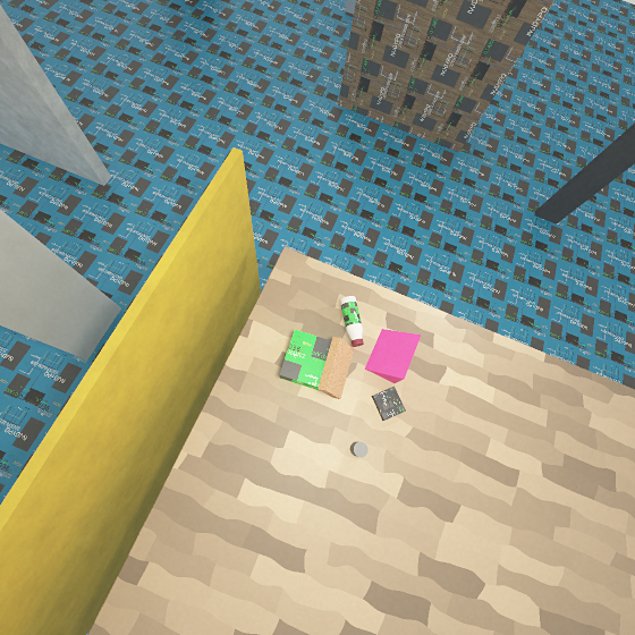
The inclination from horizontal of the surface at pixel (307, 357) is 0 degrees.
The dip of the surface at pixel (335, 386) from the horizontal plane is 53 degrees.
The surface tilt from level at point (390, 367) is 42 degrees.
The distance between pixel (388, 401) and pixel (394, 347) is 5in.
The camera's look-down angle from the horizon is 70 degrees.
